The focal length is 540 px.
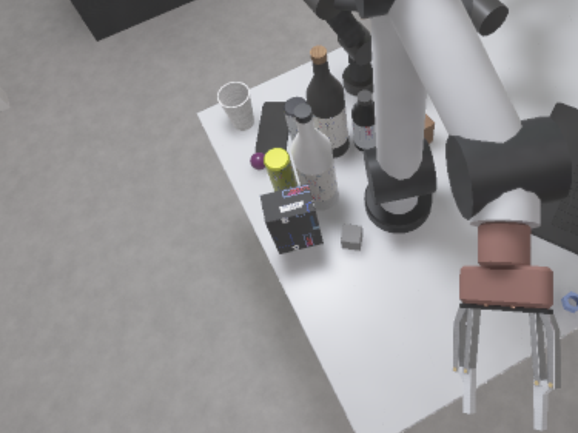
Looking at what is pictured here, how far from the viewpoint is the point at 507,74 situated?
4.035 ft

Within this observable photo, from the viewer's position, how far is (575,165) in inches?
42.88

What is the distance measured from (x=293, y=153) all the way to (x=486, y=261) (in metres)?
0.471

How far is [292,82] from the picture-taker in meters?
1.319

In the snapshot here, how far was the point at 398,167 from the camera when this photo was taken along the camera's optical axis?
927 mm

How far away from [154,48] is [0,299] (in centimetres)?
126.2

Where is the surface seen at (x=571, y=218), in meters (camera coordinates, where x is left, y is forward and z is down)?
(-0.563, 1.042, 0.003)

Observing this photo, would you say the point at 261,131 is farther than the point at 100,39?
No

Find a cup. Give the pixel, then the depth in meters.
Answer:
(233, 97), 1.249 meters

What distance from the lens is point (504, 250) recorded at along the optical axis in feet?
1.970

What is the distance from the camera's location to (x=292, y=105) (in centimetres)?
112.0

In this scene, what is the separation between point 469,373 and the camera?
0.635m

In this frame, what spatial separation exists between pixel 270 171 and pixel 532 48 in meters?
0.724

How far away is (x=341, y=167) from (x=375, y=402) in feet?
1.620

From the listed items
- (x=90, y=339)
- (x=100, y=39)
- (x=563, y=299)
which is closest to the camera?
(x=563, y=299)

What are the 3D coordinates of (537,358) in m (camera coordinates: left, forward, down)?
(-0.268, 0.573, 0.152)

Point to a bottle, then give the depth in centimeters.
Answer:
[364, 122], 109.7 centimeters

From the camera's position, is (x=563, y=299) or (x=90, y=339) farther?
(x=90, y=339)

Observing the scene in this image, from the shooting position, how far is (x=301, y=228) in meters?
1.037
